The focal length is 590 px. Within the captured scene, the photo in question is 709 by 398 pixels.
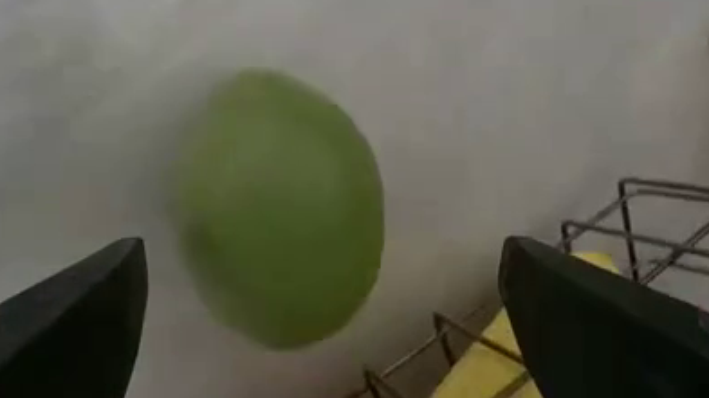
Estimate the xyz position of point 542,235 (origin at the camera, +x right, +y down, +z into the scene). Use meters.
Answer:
(0.059, 0.011, 0.198)

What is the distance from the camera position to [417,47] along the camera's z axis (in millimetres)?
156

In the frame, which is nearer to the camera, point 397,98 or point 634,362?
point 634,362

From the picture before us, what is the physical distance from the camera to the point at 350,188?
0.458ft

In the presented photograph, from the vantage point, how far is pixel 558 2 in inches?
7.01

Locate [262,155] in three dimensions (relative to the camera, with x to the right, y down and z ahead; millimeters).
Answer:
(-20, -9, 126)

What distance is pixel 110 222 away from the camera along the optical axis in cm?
12.5

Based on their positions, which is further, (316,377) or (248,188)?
(316,377)

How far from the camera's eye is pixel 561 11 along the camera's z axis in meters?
0.179

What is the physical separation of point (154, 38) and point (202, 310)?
0.218ft

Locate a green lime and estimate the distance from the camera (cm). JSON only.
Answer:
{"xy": [280, 206], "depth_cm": 12.7}

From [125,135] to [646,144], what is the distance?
17.5cm

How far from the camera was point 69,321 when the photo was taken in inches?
2.80

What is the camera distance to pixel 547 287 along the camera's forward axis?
0.317 feet

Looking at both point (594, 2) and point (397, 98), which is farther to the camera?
point (594, 2)

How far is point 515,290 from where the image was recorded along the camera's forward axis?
10.8 cm

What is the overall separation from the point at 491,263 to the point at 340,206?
2.86 inches

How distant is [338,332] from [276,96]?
0.227ft
